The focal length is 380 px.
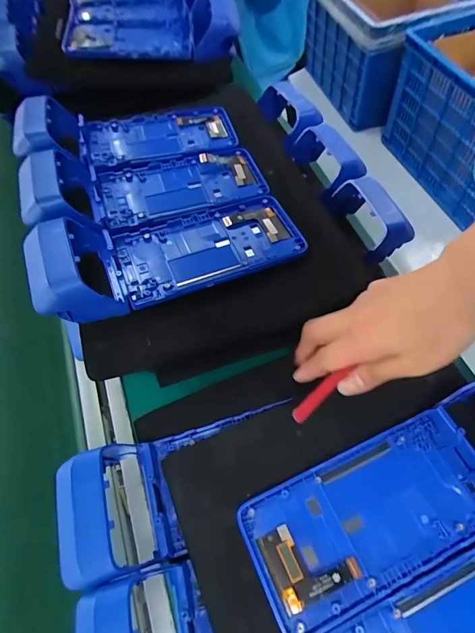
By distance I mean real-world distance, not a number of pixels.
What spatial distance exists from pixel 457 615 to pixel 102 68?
0.636 meters

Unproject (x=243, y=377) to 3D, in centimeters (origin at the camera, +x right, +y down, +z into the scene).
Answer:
(0.5, 5.6, 34.9)

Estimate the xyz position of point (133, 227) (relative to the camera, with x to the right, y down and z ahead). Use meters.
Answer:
(-0.096, -0.081, 0.349)

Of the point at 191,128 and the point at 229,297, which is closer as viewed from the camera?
the point at 229,297

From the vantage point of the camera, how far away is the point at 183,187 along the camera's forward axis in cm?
38.5

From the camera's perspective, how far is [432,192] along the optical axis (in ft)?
4.841

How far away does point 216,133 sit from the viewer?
43.5 cm

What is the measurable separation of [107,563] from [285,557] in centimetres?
11.0

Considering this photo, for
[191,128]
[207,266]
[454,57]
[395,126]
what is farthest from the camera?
[395,126]

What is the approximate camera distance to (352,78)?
5.251 ft

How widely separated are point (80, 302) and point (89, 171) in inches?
6.87

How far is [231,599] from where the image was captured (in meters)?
0.237

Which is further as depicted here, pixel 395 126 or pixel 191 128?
pixel 395 126

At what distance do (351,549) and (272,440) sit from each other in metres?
0.085

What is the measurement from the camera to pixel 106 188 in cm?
38.0

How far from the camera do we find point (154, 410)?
1.093ft

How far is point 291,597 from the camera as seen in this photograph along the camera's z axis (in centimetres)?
23.1

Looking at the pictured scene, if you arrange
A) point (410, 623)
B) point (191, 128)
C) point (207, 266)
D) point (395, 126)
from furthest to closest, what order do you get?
1. point (395, 126)
2. point (191, 128)
3. point (207, 266)
4. point (410, 623)

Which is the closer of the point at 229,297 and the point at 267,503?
the point at 267,503

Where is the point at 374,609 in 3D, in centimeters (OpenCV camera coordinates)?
(8.2, 17.4, 22.6)

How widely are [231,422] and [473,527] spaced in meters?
0.176

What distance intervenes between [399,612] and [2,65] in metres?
0.650

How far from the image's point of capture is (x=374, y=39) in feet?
4.622
